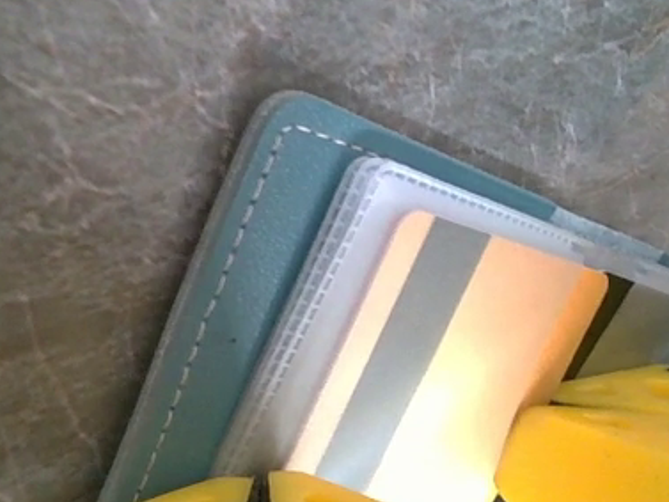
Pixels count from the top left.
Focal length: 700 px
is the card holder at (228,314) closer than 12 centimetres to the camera Yes
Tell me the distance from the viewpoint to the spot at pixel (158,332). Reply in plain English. 8.2 centimetres or so.
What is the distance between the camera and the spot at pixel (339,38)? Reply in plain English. I'd say 8.0 centimetres.
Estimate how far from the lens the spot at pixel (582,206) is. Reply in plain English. The camera is 12.5 centimetres from the spot at pixel (582,206).
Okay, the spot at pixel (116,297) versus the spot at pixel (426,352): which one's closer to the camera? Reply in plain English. The spot at pixel (116,297) sits closer.
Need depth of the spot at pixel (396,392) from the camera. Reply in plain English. Maybe 10.1 centimetres.
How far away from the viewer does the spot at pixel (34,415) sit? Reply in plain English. Depth: 7.6 centimetres.
